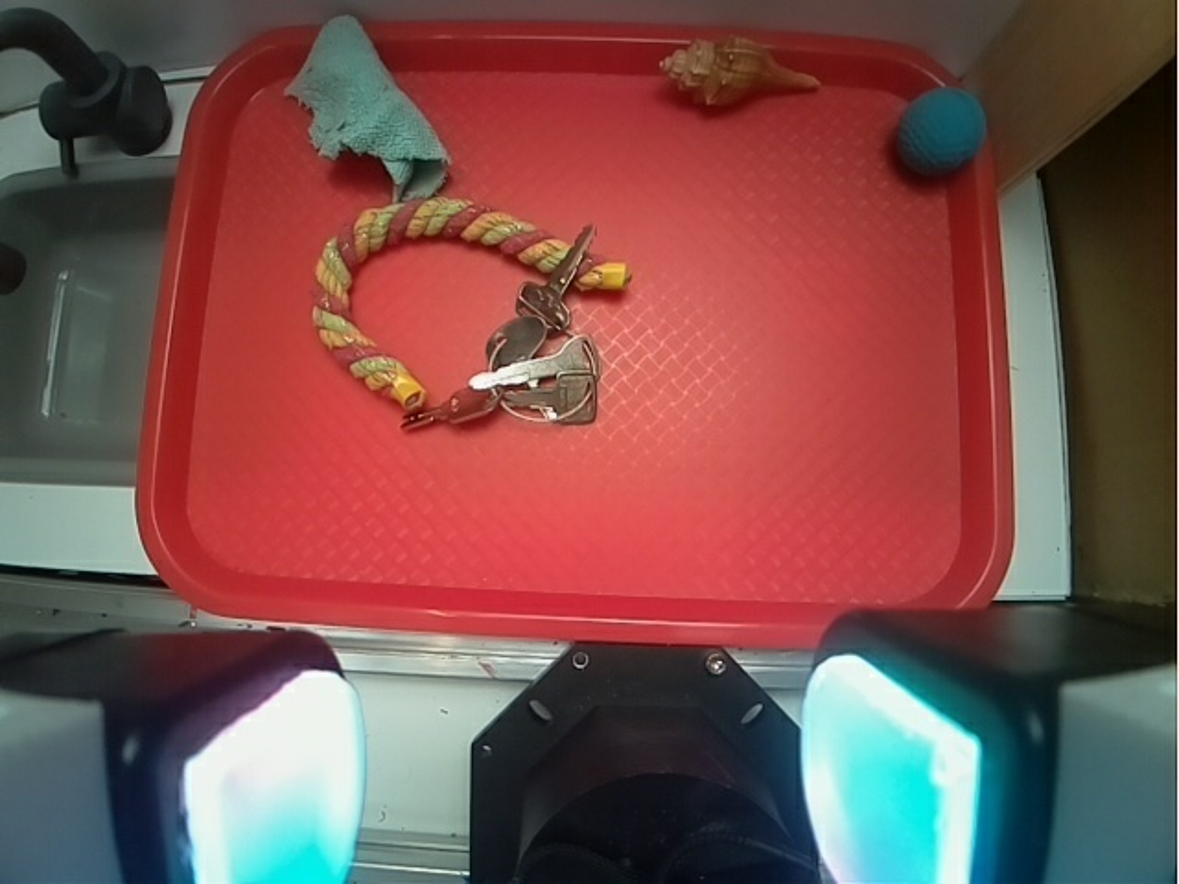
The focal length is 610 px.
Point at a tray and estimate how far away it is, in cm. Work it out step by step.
Position in the image: (737, 477)
Opposite edges: (159, 317), (1004, 346)
Apparent size = sqrt((1004 - 159)^2 + (346 - 317)^2) = 845 px
Real size: about 41.8 cm
Distance from the camera = focal length * real size / apparent size = 610 * 41.8 / 845 = 30.2 cm
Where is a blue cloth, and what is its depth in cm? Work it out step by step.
Position in the image: (369, 102)
Opposite edges: (317, 152), (402, 92)
Apparent size = sqrt((402 - 317)^2 + (152 - 92)^2) = 104 px
Real size: about 5.0 cm
Distance from the camera = focal length * real size / apparent size = 610 * 5.0 / 104 = 29.3 cm
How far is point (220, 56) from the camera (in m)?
0.324
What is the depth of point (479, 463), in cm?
29.2
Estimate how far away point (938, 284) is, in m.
0.295
